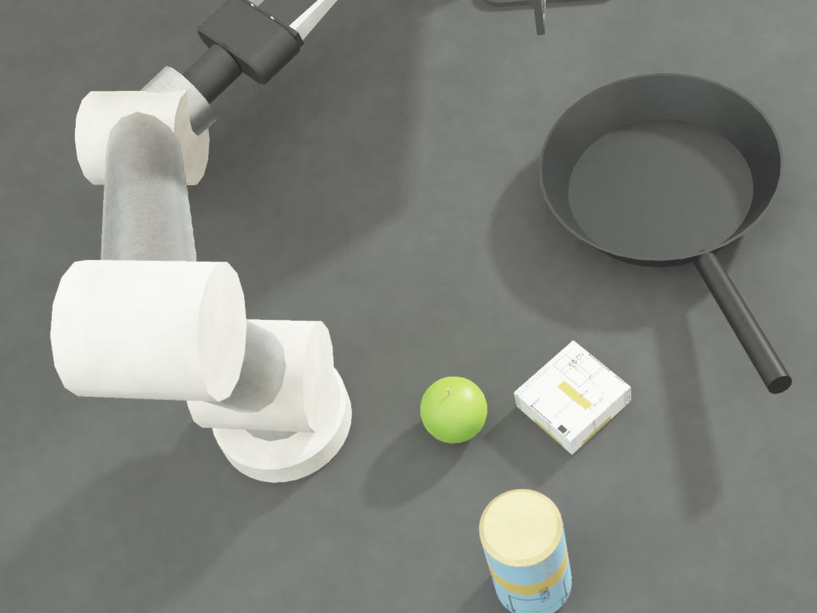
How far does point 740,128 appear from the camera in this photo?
1.335 meters

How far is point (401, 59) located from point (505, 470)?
1.779 feet

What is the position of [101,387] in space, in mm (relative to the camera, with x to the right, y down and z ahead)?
(-216, 57, 918)

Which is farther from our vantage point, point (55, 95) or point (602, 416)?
point (55, 95)

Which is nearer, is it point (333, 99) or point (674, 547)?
point (674, 547)

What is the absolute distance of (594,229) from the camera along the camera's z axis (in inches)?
51.84

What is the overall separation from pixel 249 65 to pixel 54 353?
541 millimetres

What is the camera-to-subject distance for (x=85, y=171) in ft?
4.435

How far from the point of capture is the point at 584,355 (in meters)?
1.211

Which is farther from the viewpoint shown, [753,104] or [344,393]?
[753,104]

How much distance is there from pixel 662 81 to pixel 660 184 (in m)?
0.115

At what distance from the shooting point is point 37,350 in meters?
1.355

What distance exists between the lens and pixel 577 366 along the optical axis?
47.46 inches

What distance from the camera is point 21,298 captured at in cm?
139.8

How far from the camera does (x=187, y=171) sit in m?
1.351

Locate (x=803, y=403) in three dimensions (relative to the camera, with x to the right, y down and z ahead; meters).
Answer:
(0.357, 0.088, 1.177)

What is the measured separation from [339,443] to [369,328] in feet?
0.445

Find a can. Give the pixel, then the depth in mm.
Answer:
(526, 551), 1012 mm
